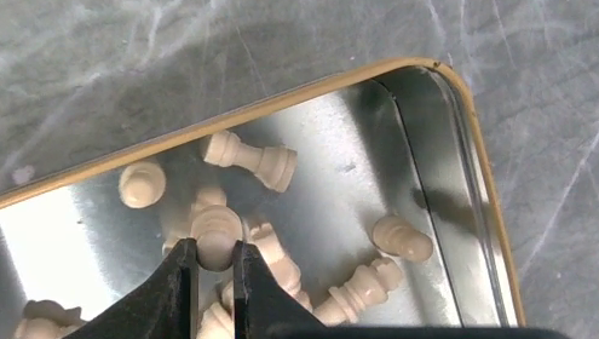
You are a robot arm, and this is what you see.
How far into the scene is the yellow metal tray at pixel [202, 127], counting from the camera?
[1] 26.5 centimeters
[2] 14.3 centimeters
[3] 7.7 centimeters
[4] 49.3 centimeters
2
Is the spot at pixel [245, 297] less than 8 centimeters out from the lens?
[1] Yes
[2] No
2
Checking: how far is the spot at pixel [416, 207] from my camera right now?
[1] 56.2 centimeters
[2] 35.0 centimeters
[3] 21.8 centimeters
3
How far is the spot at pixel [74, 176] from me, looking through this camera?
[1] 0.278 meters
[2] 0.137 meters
2
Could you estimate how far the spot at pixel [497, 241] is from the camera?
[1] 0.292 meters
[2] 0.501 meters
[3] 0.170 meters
3
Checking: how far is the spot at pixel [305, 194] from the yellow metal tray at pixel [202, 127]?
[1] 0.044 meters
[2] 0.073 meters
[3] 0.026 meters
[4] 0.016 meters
2
